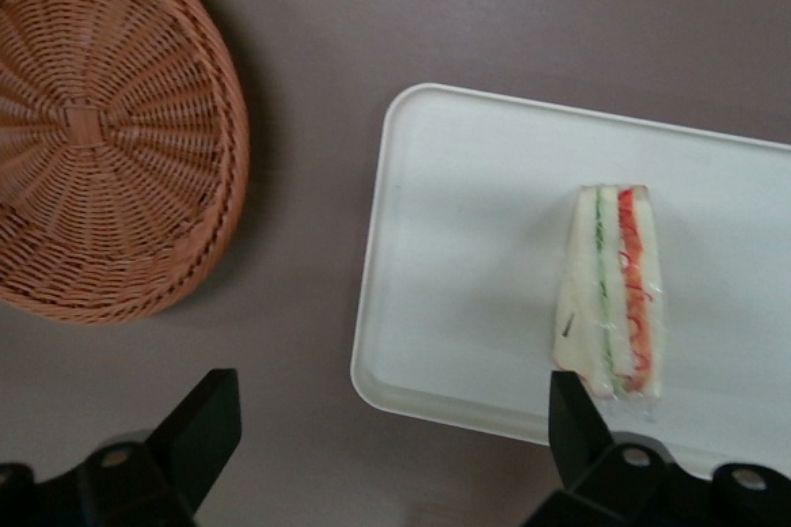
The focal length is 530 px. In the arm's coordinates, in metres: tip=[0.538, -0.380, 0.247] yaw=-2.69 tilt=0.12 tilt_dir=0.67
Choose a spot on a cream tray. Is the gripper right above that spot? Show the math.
Cream tray: pixel (463, 242)
Spot straight below the gripper: (458, 216)
Gap right in the picture ≈ 0.003 m
Gap up in the picture ≈ -0.021 m
Picture right, in the arm's axes = (cos(yaw), sin(yaw)) = (cos(-2.69), sin(-2.69)) = (-0.900, -0.436)
Picture up, in the arm's axes = (-sin(yaw), cos(yaw)) = (0.436, -0.900)
Move = gap right × picture right + gap up × picture up = 0.003 × (-0.900, -0.436) + (-0.021) × (0.436, -0.900) = (-0.012, 0.018) m
New position = tip + move = (0.538, -0.380) + (-0.012, 0.018) = (0.526, -0.362) m
Distance to move = √((-0.012)² + 0.018²) = 0.022 m
Lined up (within 0.02 m)? 0.022 ≥ 0.02, so no
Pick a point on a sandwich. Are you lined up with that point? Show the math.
Sandwich: pixel (613, 288)
Spot straight below the gripper: (458, 216)
Gap right in the picture ≈ 0.104 m
Gap up in the picture ≈ -0.033 m
Picture right, in the arm's axes = (cos(yaw), sin(yaw)) = (cos(-2.69), sin(-2.69)) = (-0.900, -0.436)
Picture up, in the arm's axes = (-sin(yaw), cos(yaw)) = (0.436, -0.900)
Move = gap right × picture right + gap up × picture up = 0.104 × (-0.900, -0.436) + (-0.033) × (0.436, -0.900) = (-0.108, -0.016) m
New position = tip + move = (0.538, -0.380) + (-0.108, -0.016) = (0.430, -0.396) m
Distance to move = √((-0.108)² + (-0.016)²) = 0.109 m
Lined up (within 0.02 m)? 0.109 ≥ 0.02, so no
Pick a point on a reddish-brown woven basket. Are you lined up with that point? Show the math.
Reddish-brown woven basket: pixel (94, 146)
Spot straight below the gripper: (458, 216)
Gap right in the picture ≈ -0.281 m
Gap up in the picture ≈ 0.056 m
Picture right, in the arm's axes = (cos(yaw), sin(yaw)) = (cos(-2.69), sin(-2.69)) = (-0.900, -0.436)
Picture up, in the arm's axes = (-sin(yaw), cos(yaw)) = (0.436, -0.900)
Move = gap right × picture right + gap up × picture up = -0.281 × (-0.900, -0.436) + 0.056 × (0.436, -0.900) = (0.277, 0.072) m
New position = tip + move = (0.538, -0.380) + (0.277, 0.072) = (0.815, -0.308) m
Distance to move = √(0.277² + 0.072²) = 0.286 m
Lined up (within 0.02 m)? 0.286 ≥ 0.02, so no
